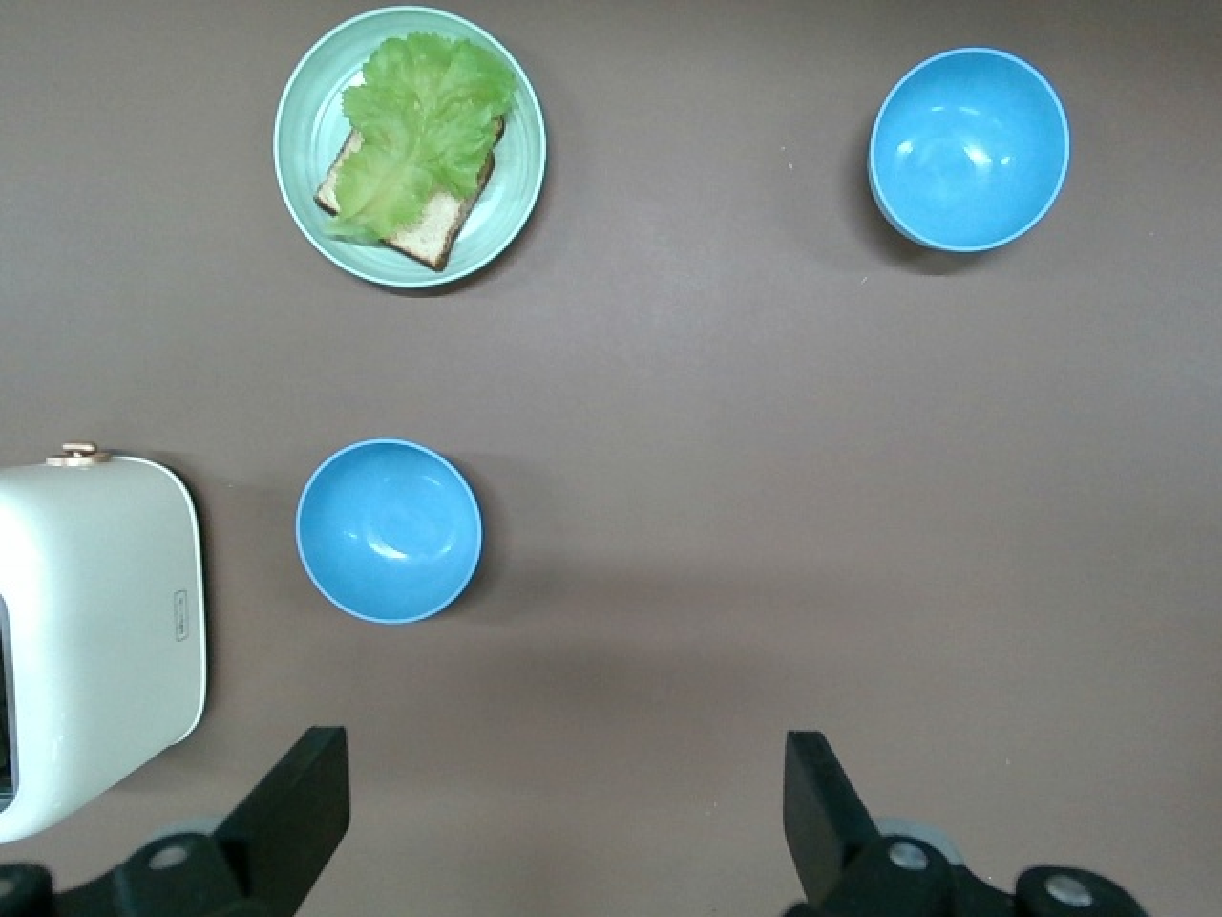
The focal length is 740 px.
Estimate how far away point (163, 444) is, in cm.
58.5
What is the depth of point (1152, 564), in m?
0.571
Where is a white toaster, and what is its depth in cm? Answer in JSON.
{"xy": [104, 682], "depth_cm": 47.8}
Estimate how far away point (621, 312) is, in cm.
56.6
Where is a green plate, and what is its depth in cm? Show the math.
Position in the image: (312, 125)
Endpoints: (311, 49), (507, 245)
Size in the image = √((507 − 311)² + (245 − 49)²) = 277 px
Actual size ≈ 20.0 cm
Depth = focal length × actual size ÷ size in the image = 740 × 20.0 ÷ 277 = 53.4 cm
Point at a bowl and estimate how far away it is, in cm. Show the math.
Position in the image: (969, 142)
Endpoints: (969, 48), (969, 251)
Size in the image = 251 − 48 = 203 px
Actual size ≈ 13.5 cm
Depth = focal length × actual size ÷ size in the image = 740 × 13.5 ÷ 203 = 49.2 cm
